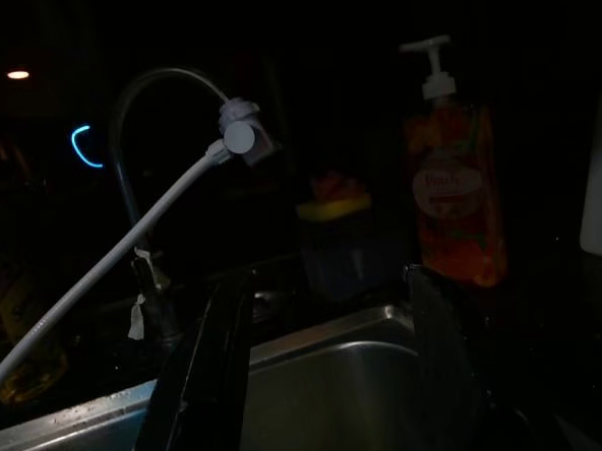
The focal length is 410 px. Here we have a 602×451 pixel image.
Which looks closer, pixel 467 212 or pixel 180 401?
pixel 180 401

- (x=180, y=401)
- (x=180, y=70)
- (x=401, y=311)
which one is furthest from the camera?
(x=401, y=311)

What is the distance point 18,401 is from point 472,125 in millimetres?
563

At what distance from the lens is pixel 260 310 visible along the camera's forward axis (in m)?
0.518

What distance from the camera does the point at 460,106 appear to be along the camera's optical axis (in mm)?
422

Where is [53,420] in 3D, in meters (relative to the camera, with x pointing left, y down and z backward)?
(0.256, 0.202, -0.427)

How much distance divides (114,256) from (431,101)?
1.173ft

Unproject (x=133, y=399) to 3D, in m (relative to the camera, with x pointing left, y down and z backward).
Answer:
(0.180, 0.188, -0.445)

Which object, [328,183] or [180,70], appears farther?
[328,183]

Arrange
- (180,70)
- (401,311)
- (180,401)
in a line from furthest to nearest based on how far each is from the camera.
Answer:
1. (401,311)
2. (180,70)
3. (180,401)

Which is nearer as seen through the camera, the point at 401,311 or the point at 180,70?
the point at 180,70

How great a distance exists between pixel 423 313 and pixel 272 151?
31.5 cm

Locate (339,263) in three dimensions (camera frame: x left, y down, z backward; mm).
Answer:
(-47, 47, -515)

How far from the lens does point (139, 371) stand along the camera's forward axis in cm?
47.0

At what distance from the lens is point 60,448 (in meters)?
0.419

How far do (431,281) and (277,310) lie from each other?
0.444 metres

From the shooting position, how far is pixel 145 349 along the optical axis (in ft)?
1.640

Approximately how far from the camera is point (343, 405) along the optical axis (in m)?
0.467

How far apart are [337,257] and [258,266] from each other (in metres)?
0.122

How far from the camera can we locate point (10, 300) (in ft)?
1.414

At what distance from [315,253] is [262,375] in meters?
0.158

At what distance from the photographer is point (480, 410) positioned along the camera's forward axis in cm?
6.6

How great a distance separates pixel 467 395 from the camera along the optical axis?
0.070 metres
